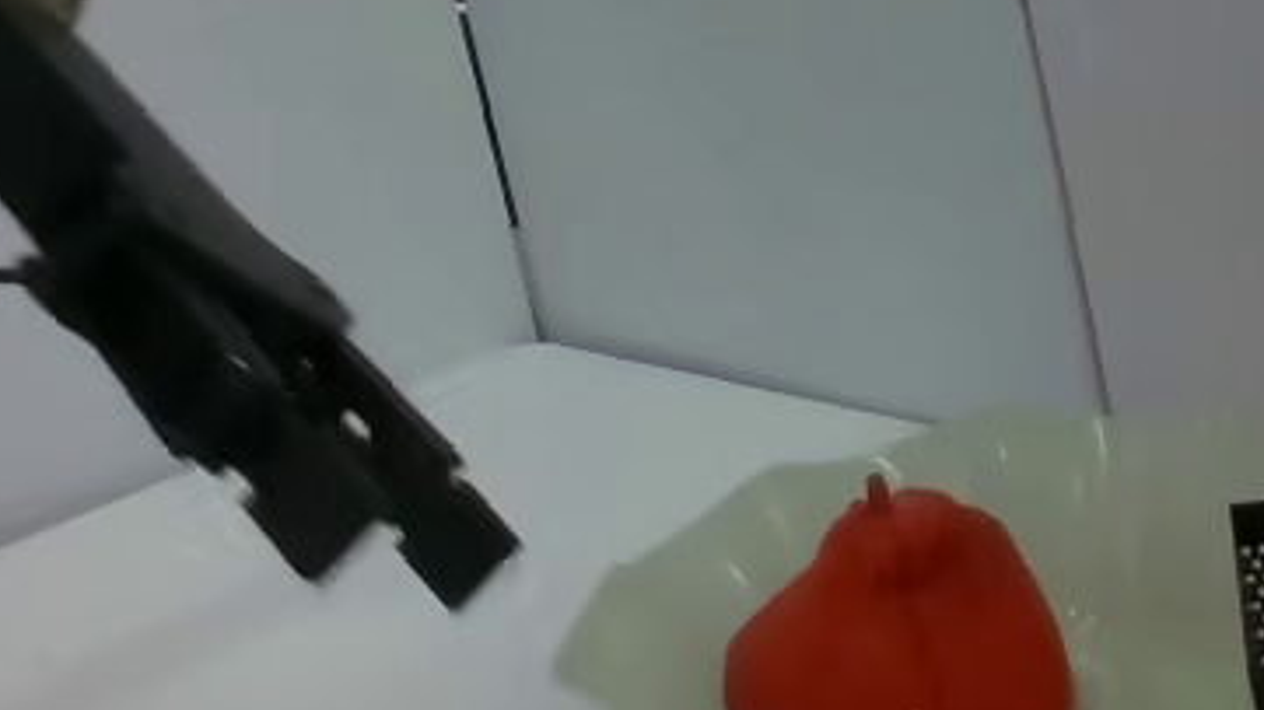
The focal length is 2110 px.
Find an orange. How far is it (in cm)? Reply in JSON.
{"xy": [905, 645], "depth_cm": 53.2}
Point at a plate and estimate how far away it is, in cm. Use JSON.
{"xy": [632, 631], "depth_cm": 56.6}
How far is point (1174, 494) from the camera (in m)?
0.607
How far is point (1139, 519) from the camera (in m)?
0.610
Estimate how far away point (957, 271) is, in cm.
77.0
